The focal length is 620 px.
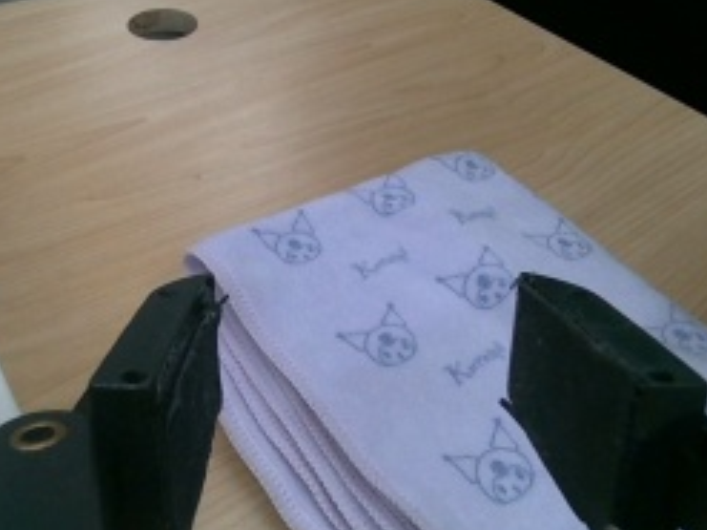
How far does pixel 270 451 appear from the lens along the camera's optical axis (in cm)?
20.9

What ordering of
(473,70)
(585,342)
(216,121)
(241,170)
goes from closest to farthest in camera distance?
(585,342) < (241,170) < (216,121) < (473,70)

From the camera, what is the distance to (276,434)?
0.211 metres

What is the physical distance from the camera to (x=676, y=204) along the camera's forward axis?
354 millimetres

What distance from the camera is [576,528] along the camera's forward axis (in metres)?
0.196

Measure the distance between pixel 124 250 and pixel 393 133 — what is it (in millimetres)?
173

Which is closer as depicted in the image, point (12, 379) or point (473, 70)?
point (12, 379)

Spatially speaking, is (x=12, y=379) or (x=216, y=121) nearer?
(x=12, y=379)

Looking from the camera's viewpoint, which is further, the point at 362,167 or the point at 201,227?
the point at 362,167

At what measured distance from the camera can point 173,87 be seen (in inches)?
15.06

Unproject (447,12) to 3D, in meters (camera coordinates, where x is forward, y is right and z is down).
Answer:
(0.494, 0.072, -0.194)

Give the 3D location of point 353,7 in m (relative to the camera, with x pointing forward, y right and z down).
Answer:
(0.484, -0.001, -0.197)

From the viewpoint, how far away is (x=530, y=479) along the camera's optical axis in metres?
0.204

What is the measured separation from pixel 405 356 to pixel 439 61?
274 mm

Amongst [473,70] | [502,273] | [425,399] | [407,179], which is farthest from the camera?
[473,70]

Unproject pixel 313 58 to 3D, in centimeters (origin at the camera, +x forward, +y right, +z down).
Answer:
(42.3, -2.8, -13.9)

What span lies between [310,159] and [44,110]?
16.1cm

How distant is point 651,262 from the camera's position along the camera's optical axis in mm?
320

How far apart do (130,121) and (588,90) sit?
297mm

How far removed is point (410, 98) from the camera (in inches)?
15.80

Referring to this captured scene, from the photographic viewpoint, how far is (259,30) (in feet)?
1.462

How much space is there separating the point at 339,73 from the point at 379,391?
0.858 ft

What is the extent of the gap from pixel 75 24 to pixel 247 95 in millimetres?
151
